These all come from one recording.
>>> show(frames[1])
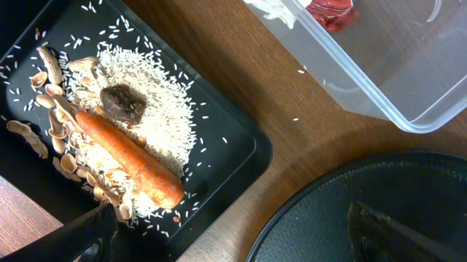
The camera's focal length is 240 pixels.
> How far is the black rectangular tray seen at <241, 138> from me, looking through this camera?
250 mm
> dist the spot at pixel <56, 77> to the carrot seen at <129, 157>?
111 mm
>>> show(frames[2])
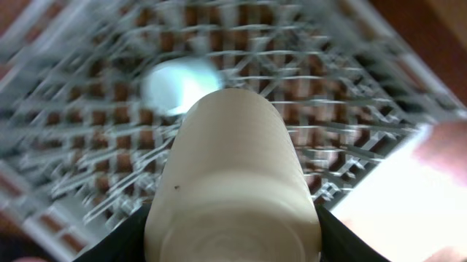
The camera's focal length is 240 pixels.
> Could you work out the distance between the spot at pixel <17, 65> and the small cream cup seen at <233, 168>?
404 mm
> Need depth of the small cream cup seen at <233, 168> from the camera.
68 mm
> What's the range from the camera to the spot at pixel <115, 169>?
383 mm
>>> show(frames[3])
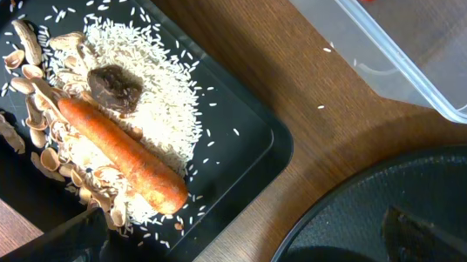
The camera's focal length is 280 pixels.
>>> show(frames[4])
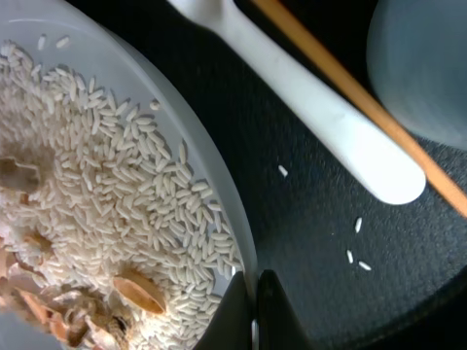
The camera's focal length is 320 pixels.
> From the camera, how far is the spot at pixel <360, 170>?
124 mm
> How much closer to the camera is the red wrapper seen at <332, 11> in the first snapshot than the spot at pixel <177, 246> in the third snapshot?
43 mm
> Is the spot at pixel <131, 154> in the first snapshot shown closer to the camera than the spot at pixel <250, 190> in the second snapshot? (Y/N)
N
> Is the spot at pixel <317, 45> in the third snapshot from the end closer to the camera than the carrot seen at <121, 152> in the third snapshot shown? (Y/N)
N
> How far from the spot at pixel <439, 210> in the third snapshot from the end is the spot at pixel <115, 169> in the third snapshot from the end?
546 mm
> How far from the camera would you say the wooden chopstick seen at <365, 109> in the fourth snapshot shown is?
119 mm
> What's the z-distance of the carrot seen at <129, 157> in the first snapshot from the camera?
224 mm
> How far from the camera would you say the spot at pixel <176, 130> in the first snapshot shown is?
244 mm
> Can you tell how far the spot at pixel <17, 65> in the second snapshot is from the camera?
325 mm
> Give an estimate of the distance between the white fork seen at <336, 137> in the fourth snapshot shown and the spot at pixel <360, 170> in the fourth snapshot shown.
17 mm
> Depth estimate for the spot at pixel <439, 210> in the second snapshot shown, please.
397 mm
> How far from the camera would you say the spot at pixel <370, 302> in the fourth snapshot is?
152 mm
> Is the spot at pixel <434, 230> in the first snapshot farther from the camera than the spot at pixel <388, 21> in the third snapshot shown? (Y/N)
Y
